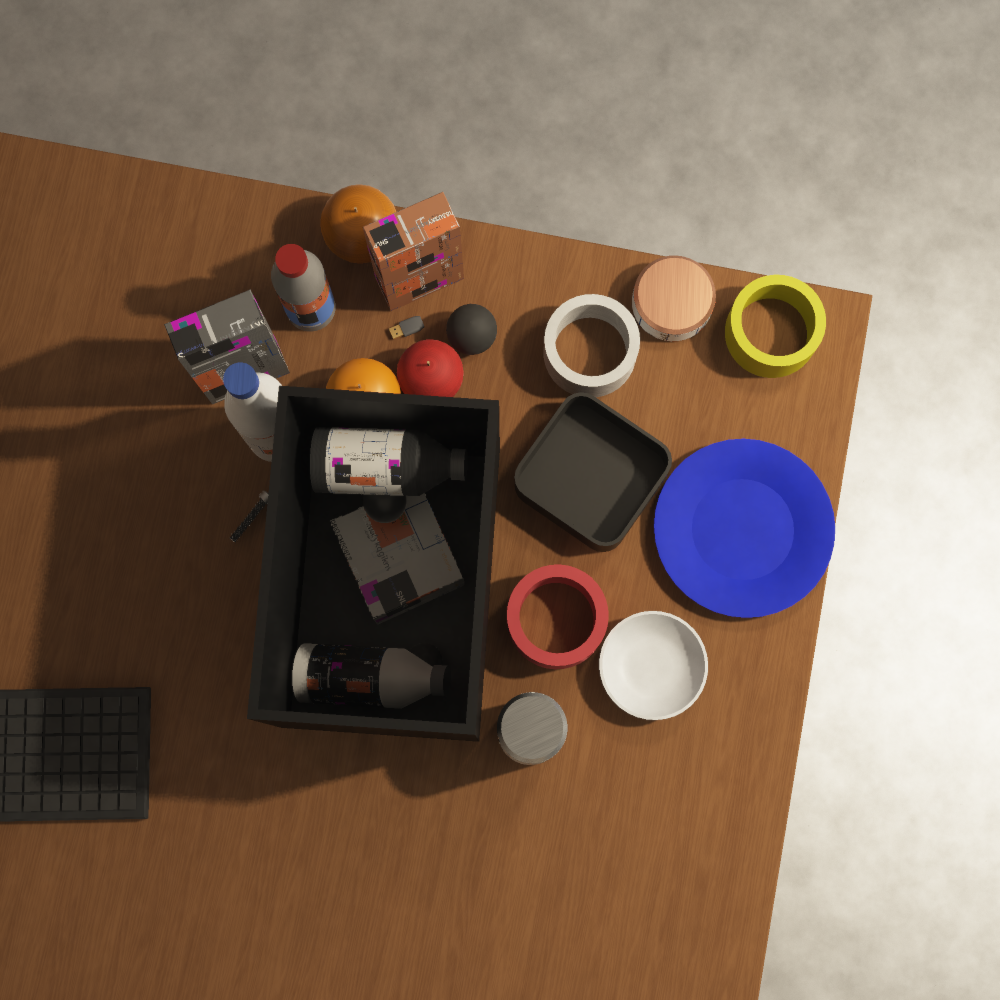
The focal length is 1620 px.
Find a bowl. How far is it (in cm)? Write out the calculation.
Pixel: (653, 665)
Endpoints: (615, 626), (692, 703)
Size in pixels = √((692 − 615)² + (703 − 626)²) = 109 px
Physical size ≈ 10.8 cm
Distance = focal length × physical size / size in pixels = 1620 × 10.8 / 109 = 160.5 cm
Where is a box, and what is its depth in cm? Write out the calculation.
Pixel: (225, 343)
Endpoints: (183, 366), (270, 330)
Size in pixels = √((270 − 183)² + (366 − 330)²) = 94 px
Physical size ≈ 8.9 cm
Distance = focal length × physical size / size in pixels = 1620 × 8.9 / 94 = 153.4 cm
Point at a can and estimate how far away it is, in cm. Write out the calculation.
Pixel: (531, 728)
Endpoints: (532, 692), (532, 764)
Size in pixels = 764 − 692 = 72 px
Physical size ≈ 6.6 cm
Distance = focal length × physical size / size in pixels = 1620 × 6.6 / 72 = 148.5 cm
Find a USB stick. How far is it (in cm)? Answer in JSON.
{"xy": [407, 327], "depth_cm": 169.2}
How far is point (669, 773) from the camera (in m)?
1.618
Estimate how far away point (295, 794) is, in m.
1.616
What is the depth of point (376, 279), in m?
1.700
